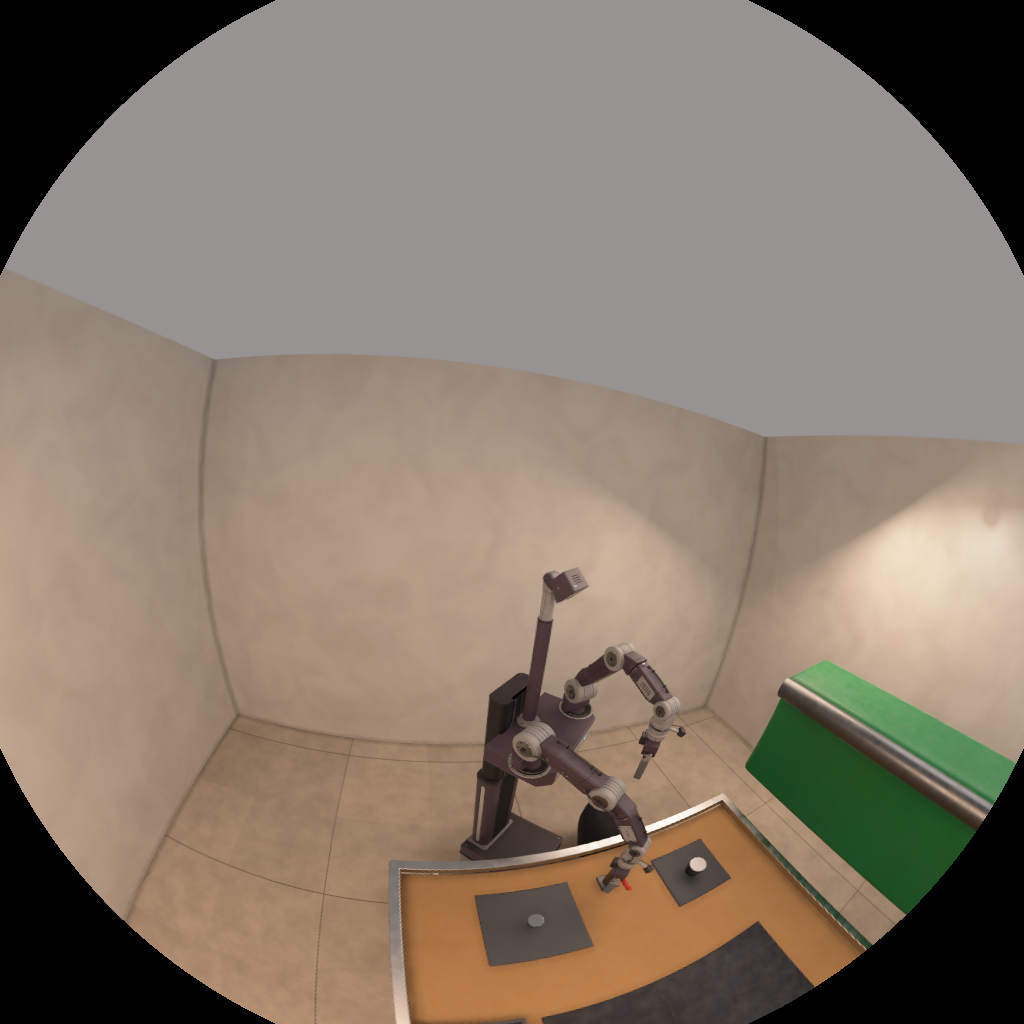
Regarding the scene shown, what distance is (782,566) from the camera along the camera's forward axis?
7.319 feet

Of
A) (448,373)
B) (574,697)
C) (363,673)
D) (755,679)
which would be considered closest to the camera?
(574,697)

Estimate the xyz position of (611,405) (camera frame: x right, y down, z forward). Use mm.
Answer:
(668, -715, 2140)

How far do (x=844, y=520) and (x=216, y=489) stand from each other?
444.7 cm

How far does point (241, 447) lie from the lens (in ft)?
5.516

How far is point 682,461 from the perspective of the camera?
2.313 metres

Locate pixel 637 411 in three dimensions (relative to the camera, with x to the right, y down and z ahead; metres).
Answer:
(0.872, -0.699, 2.184)

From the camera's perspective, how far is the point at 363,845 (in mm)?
1161

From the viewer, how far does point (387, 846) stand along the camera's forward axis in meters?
1.203

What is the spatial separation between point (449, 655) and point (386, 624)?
1.563 feet

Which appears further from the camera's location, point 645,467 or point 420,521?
point 645,467

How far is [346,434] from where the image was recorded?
183.1cm

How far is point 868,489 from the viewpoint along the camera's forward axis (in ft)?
4.755

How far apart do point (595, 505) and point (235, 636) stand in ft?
9.175

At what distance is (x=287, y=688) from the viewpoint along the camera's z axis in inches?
76.17

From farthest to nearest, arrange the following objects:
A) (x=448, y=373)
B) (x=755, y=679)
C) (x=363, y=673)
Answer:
(x=755, y=679)
(x=363, y=673)
(x=448, y=373)

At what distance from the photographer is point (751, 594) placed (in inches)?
99.93

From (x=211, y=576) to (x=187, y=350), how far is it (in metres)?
1.536

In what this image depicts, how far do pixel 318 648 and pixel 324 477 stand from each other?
1175 millimetres

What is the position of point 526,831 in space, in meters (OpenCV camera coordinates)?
(0.081, 1.792, 1.308)

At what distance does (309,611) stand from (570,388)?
2.258 meters

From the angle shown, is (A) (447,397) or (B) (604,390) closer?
(A) (447,397)
